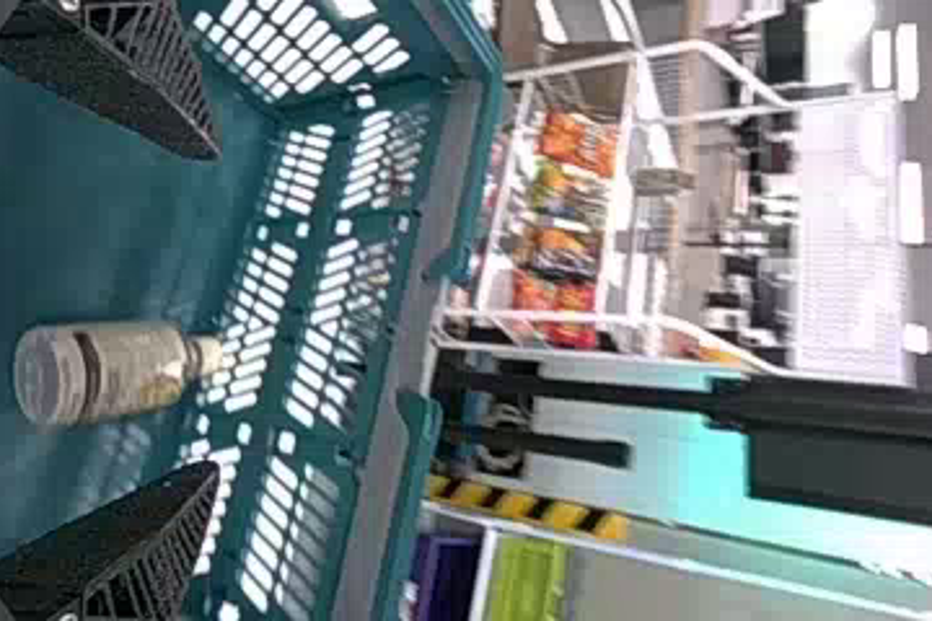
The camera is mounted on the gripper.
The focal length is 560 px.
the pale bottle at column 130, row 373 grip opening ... 0.064 m
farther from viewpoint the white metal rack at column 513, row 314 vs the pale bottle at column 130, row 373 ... the white metal rack
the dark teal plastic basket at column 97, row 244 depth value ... 0.410 m
